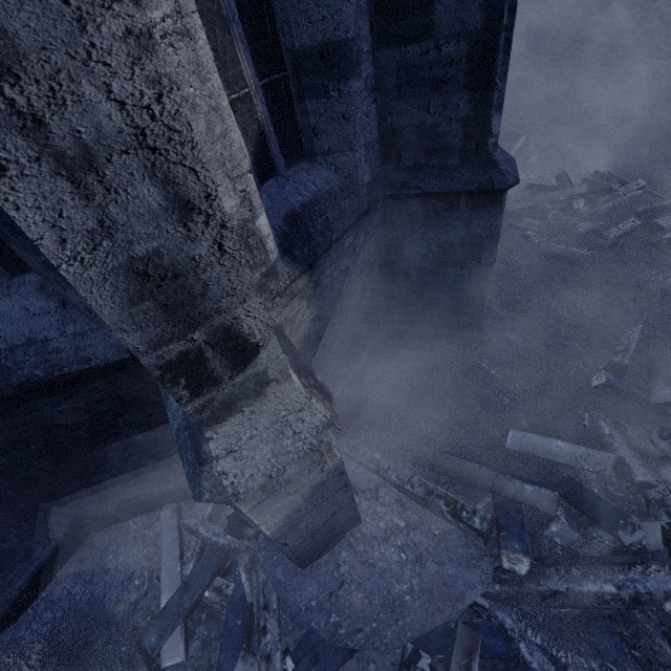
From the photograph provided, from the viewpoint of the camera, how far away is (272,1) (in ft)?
8.12

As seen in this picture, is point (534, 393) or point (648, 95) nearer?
point (534, 393)

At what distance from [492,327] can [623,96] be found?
9.77 meters

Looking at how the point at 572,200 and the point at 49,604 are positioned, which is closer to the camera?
the point at 49,604

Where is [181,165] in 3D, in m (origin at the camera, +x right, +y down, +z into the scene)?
(-0.43, -0.48, 0.94)

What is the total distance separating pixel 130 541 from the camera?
3.77 m

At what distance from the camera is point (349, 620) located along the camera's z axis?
2.47 m

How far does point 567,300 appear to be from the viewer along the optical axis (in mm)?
4832

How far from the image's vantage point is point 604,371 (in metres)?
3.66

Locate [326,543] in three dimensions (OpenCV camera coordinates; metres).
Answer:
(-0.07, 1.73, 2.79)

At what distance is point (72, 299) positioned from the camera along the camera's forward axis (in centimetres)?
219

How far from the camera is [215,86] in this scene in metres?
1.91

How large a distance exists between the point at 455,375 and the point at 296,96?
3586 millimetres

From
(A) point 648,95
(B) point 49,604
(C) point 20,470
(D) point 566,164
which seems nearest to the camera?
(C) point 20,470

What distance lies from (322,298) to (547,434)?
277cm

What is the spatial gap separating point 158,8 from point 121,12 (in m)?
1.25

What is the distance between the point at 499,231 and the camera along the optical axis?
3.62m

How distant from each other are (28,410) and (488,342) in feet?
16.2

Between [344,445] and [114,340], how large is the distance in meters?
2.65

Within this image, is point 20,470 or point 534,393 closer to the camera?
point 20,470

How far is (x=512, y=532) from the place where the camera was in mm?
2785

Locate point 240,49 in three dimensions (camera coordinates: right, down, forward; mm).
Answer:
(-679, -2044, 2400)

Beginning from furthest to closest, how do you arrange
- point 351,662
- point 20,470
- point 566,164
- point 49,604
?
point 566,164 > point 49,604 > point 20,470 > point 351,662
